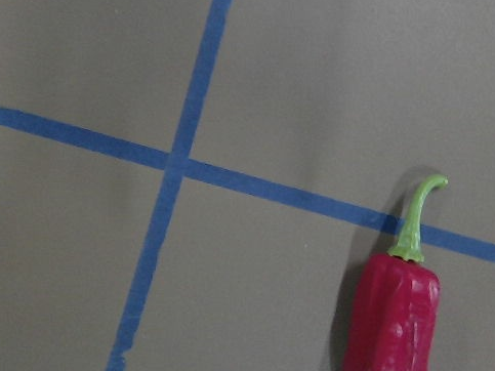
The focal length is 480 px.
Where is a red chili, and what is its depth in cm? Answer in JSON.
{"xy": [398, 293], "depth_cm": 22.1}
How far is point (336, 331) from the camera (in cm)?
25.7
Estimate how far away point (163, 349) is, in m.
0.251
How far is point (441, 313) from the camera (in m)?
0.260
